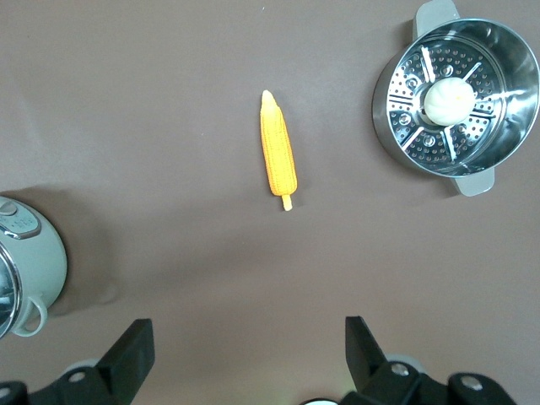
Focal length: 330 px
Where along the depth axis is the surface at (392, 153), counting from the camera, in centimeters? Approx. 57.2 centimeters
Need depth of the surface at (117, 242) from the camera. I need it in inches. Approx. 24.6 inches
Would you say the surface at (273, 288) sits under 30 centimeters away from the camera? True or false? False
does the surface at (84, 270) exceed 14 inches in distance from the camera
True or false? True
